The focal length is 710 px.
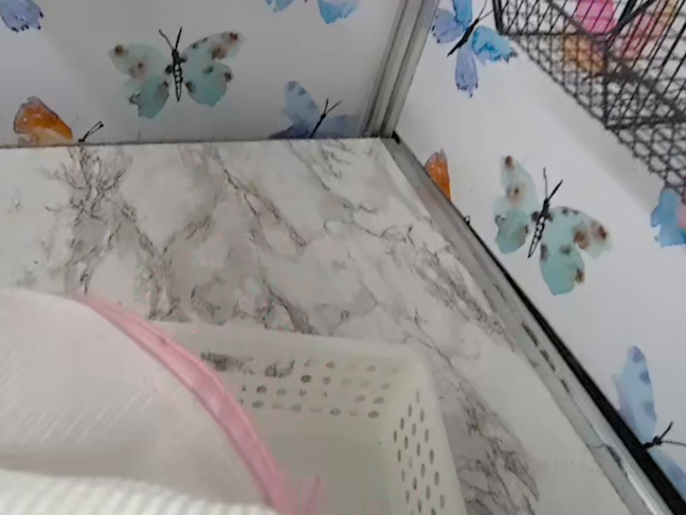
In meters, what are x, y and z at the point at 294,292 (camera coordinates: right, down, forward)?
(-0.046, 0.028, 0.647)

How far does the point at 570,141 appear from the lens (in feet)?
2.222

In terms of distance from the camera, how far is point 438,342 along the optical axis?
0.653m

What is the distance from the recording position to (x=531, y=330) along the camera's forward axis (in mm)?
714

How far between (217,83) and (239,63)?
0.034 m

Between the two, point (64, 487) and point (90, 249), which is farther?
point (90, 249)

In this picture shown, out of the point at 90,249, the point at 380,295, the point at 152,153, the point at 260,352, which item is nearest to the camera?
the point at 260,352

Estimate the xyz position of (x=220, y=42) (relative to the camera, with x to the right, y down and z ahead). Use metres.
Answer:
(-0.138, -0.225, 0.767)

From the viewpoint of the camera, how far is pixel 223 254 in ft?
2.138

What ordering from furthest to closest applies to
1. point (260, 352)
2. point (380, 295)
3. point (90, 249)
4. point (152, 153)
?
point (152, 153) > point (380, 295) > point (90, 249) > point (260, 352)

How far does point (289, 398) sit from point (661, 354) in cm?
31.7

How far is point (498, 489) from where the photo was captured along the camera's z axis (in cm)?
56.6

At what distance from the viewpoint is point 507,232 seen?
759 millimetres

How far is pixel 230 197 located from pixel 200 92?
15.9cm

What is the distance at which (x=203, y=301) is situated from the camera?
0.607m

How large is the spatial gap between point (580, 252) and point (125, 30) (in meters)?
0.496

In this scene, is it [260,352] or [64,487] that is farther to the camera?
[260,352]

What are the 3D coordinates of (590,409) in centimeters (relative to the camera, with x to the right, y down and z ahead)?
(21.0, 12.0, 65.9)

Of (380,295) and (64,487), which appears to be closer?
(64,487)

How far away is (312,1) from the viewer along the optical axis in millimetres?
778

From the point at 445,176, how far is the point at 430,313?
0.680 ft

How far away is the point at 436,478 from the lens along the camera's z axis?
0.473 metres

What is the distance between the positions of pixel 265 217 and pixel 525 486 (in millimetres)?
320
